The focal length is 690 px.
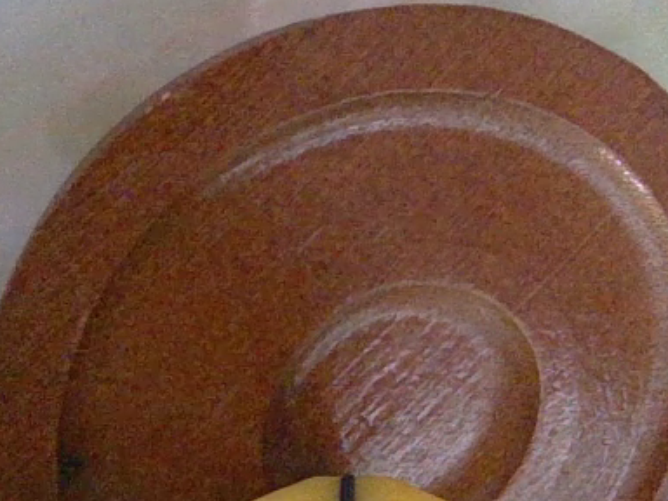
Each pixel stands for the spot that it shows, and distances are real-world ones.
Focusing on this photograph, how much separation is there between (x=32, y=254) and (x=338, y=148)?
0.035 m

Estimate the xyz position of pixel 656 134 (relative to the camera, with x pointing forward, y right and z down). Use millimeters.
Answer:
(88, 42, -15)

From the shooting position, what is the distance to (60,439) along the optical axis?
0.079 m

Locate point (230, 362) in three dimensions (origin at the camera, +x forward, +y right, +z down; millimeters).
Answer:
(84, -13, 14)

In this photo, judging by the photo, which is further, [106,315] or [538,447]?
[538,447]

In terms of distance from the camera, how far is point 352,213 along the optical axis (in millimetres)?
82

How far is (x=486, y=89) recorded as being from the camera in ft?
0.266

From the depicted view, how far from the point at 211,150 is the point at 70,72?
0.019 m

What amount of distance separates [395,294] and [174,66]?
0.038 meters

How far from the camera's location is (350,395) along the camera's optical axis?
0.090 metres

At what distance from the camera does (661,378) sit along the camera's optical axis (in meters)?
0.101

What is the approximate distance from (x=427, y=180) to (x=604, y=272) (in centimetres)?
3.0

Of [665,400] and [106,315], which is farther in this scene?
[665,400]

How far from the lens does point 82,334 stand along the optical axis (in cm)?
7.6

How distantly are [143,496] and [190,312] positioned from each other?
0.025 m

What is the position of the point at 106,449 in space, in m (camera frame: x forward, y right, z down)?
(0.082, -0.027, 0.024)

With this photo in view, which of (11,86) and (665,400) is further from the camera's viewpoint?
(665,400)

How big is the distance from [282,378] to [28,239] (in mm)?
34

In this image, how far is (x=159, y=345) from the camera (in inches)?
3.17

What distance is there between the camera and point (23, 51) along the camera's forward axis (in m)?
0.075

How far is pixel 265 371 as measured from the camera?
86mm
